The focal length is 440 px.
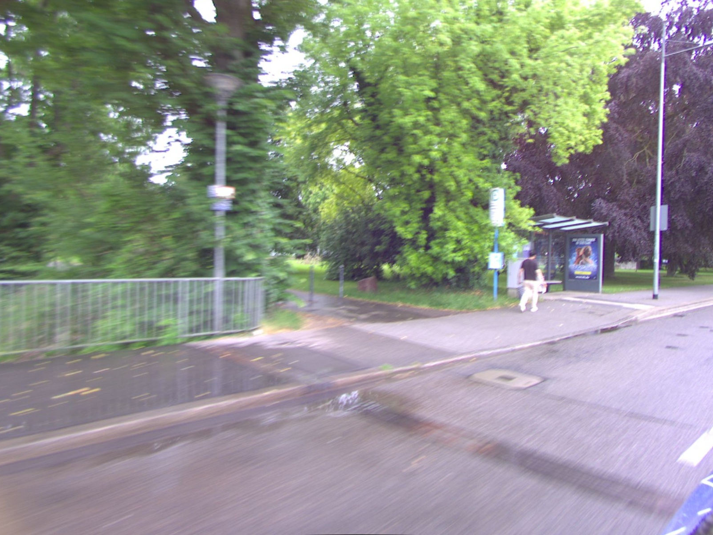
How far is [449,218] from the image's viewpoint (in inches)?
526

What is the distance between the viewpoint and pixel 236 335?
7688mm

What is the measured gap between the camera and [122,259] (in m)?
8.53

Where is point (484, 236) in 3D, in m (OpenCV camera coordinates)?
(3.91, -0.91, 13.42)

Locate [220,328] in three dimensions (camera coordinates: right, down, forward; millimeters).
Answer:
(-2379, 1035, 7797)

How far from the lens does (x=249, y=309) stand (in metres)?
7.88

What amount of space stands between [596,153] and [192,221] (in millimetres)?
22958

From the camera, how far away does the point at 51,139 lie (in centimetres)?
978

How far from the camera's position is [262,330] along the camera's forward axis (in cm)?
811

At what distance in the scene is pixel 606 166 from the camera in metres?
27.3

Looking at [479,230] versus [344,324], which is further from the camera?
[479,230]

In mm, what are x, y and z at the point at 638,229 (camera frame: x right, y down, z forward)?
(13521, -1742, 21019)

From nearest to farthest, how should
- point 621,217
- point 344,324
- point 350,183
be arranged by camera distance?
point 344,324
point 621,217
point 350,183

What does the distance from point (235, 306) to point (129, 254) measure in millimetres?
2233

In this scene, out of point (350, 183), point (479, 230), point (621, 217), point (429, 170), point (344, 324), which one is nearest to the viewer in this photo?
point (344, 324)

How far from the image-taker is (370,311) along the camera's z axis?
37.4 ft

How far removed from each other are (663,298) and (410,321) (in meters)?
11.7

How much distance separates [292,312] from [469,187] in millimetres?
6800

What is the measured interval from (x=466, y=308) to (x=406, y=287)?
3.36 meters

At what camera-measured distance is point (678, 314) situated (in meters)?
13.2

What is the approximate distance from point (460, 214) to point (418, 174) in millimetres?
1764

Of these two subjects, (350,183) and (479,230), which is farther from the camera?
(350,183)
